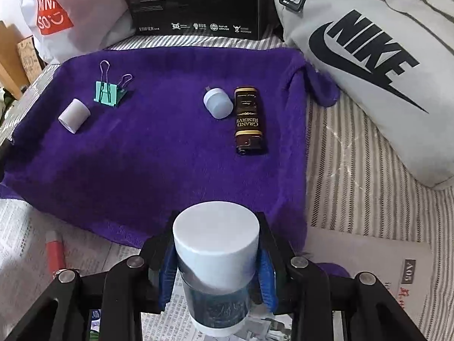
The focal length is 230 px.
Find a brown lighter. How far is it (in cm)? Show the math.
Position in the image: (248, 123)
Opposite edges: (236, 122), (261, 119)
Span in the image = √((261 - 236)² + (122 - 119)²) = 25 px
Actual span ≈ 2.4 cm
Distance = focal length · actual span / span in the image = 230 · 2.4 / 25 = 22.1 cm
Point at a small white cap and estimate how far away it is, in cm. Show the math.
Position in the image: (217, 101)
Opposite edges: (208, 91), (228, 115)
Span in the image = √((228 - 208)² + (115 - 91)²) = 31 px
Actual span ≈ 3.0 cm
Distance = focal length · actual span / span in the image = 230 · 3.0 / 31 = 22.3 cm
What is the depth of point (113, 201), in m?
0.190
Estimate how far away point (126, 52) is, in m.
0.261
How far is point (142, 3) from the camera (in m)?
0.288
